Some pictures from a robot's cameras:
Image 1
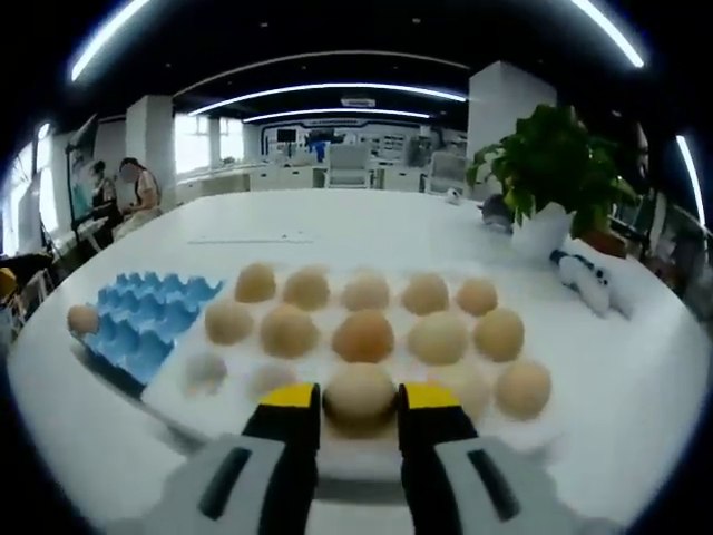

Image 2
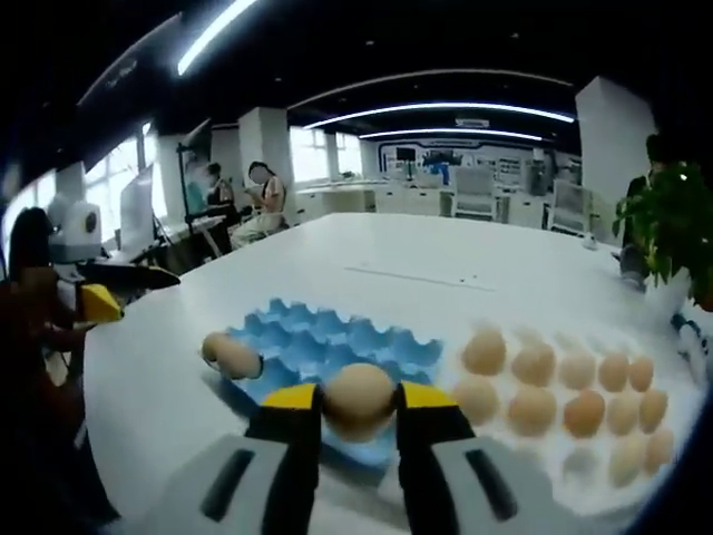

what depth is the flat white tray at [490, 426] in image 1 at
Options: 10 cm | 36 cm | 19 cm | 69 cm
10 cm
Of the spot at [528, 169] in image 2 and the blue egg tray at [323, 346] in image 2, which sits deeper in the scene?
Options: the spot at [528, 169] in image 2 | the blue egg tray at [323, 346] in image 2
the spot at [528, 169] in image 2
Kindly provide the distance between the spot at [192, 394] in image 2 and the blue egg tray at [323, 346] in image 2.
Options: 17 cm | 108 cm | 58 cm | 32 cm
17 cm
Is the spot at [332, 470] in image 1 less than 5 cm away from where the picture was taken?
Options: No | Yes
No
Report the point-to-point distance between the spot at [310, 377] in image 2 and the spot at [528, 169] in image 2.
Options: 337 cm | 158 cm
337 cm
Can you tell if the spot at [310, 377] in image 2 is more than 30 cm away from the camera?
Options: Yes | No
No
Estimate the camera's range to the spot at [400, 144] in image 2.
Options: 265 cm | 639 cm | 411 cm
639 cm
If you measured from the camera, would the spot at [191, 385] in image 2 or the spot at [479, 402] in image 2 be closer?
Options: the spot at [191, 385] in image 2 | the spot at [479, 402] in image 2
the spot at [479, 402] in image 2
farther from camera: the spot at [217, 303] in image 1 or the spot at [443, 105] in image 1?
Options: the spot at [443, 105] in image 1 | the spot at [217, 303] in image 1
the spot at [443, 105] in image 1
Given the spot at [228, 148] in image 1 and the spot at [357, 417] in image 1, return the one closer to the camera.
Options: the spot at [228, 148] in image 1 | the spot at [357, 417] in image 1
the spot at [357, 417] in image 1
